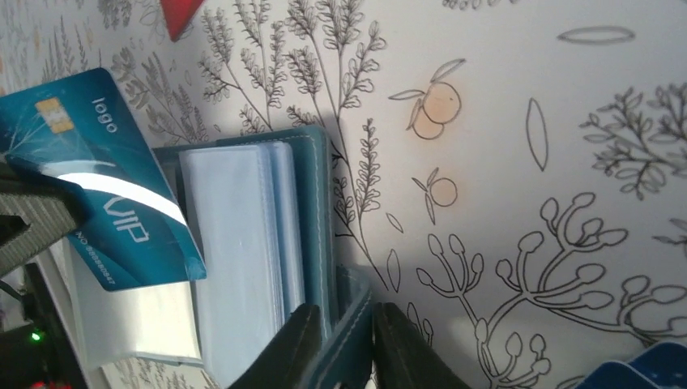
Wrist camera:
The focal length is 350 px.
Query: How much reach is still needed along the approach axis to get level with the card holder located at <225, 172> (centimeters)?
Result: 3.3cm.
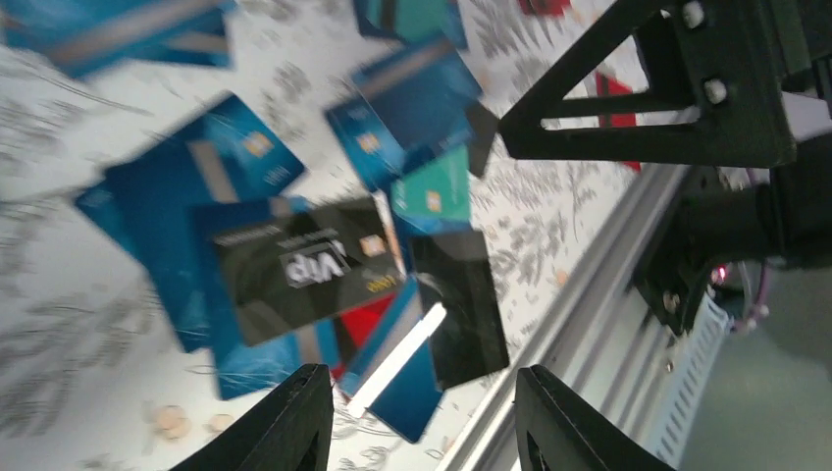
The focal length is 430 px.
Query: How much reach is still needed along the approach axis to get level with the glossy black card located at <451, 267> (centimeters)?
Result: 14.8cm.
